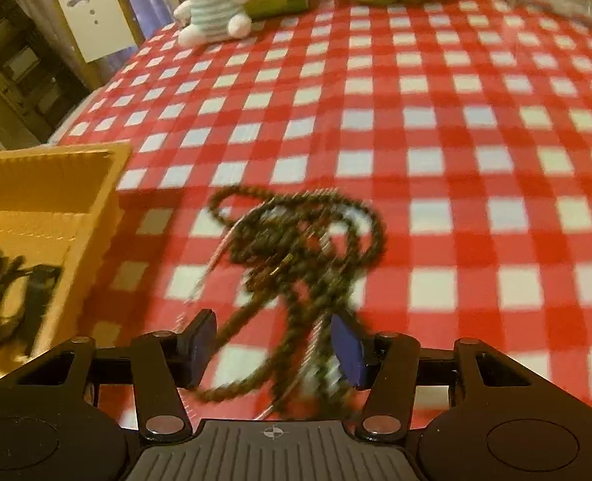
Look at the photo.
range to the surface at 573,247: 19 cm.
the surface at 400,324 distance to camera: 20 cm.
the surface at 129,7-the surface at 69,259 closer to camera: The surface at 69,259.
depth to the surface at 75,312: 22 cm.
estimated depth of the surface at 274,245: 24 cm.
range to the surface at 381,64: 36 cm.
